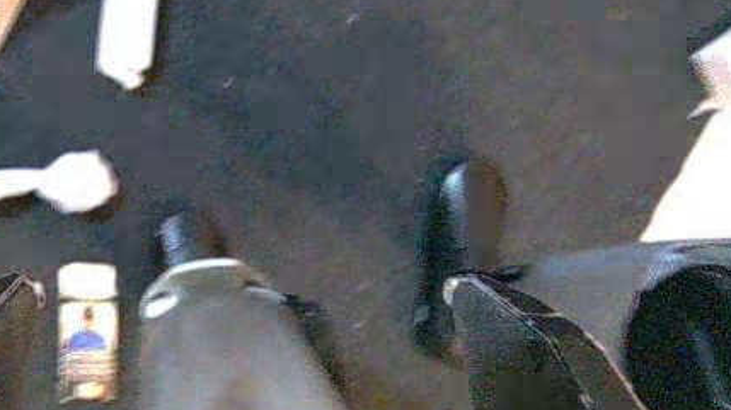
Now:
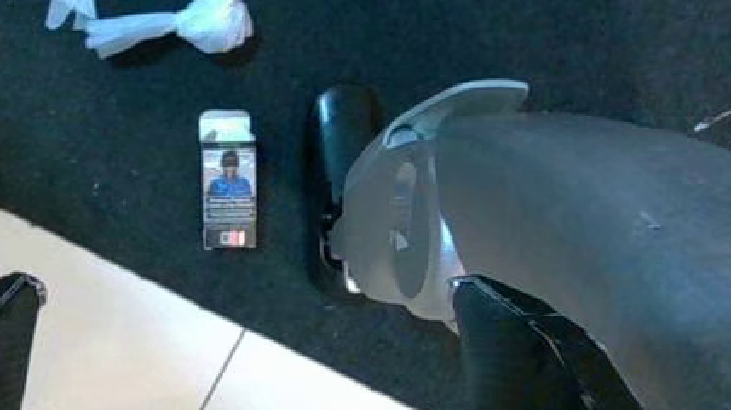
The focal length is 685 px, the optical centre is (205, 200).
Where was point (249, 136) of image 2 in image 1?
[110, 292]
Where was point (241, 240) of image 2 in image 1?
[98, 392]
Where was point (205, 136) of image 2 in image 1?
[63, 292]
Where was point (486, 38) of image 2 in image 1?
[337, 203]
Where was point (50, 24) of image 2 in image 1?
out of view
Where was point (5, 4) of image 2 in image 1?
out of view
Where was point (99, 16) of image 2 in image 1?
out of view
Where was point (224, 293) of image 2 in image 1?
out of view
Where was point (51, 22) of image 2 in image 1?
out of view
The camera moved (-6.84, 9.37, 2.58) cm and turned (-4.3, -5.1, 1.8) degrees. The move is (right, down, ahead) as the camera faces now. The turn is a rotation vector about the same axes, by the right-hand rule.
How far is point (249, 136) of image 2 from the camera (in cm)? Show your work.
In image 1: (110, 292)
Lens distortion: small
With the camera's turn undone = (110, 292) rotated by (4.3, 5.1, -1.8) degrees = (174, 241)
Disparity in y = 241 - 136 = 105 px
Pixels from centre = 241 - 200 = 41 px
Depth = (focal length * move down - pixels from centre * move ahead) / disparity = (685 * 9.37 - 41 * 2.58) / 105 = (6418.45 - 105.78) / 105 = 6312.67 / 105 = 60.1 cm
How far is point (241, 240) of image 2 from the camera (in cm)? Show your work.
In image 1: (98, 392)
Lens distortion: small
With the camera's turn undone = (98, 392) rotated by (4.3, 5.1, -1.8) degrees = (166, 338)
Disparity in y = 338 - 240 = 98 px
Pixels from centre = 338 - 200 = 138 px
Depth = (focal length * move down - pixels from centre * move ahead) / disparity = (685 * 9.37 - 138 * 2.58) / 98 = (6418.45 - 356.04) / 98 = 6062.41 / 98 = 61.9 cm
